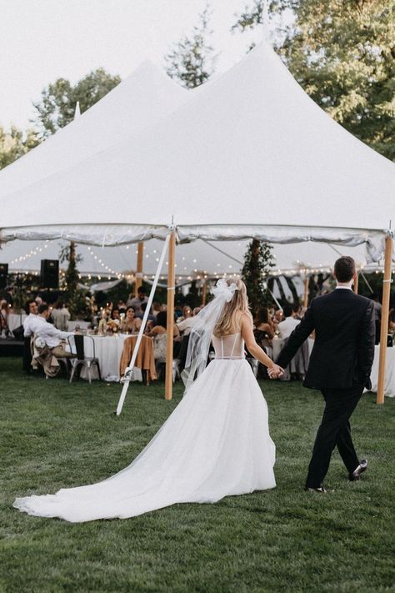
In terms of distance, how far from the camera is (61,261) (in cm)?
2197

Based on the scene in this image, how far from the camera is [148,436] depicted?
8.15 meters

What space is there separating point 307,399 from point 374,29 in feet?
51.7

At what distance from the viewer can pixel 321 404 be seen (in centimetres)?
1090

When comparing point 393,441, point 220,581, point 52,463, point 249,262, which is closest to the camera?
point 220,581

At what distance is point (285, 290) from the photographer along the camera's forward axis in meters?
27.8

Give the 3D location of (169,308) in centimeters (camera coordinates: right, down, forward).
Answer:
(-39, 16, 1105)

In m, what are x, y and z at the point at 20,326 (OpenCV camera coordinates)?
(-4.08, 0.69, 18.47)

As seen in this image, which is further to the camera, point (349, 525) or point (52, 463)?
point (52, 463)

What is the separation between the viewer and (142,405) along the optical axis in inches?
405

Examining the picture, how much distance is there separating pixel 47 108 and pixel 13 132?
16.9ft

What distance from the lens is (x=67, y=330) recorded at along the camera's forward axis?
16.8m

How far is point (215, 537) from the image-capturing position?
15.4 feet

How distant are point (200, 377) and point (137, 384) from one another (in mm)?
6562

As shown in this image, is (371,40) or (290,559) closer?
(290,559)

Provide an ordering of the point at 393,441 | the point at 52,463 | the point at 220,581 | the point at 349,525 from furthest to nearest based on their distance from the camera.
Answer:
1. the point at 393,441
2. the point at 52,463
3. the point at 349,525
4. the point at 220,581

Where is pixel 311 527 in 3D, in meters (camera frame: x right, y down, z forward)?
(0.70, 1.42, 4.94)

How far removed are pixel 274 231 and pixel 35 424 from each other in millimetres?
4455

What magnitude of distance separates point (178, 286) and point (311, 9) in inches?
394

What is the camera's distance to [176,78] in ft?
133

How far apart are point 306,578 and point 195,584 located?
1.87 ft

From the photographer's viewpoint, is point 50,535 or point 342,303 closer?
point 50,535

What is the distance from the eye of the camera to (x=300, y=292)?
28000mm
